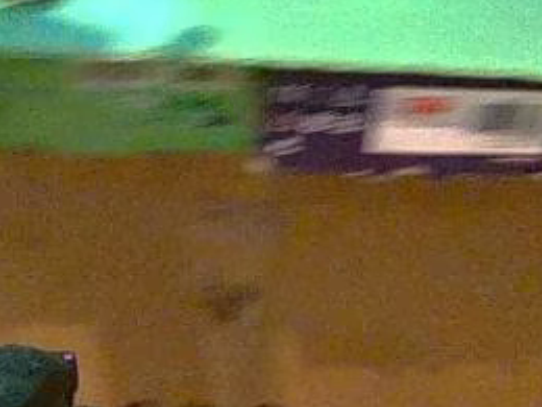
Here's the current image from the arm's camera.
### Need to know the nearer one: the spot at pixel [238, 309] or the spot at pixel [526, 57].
spot at pixel [526, 57]

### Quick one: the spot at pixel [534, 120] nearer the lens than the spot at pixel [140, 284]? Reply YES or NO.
YES

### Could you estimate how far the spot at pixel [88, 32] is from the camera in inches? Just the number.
13.7

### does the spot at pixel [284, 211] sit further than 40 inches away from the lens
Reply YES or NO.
NO

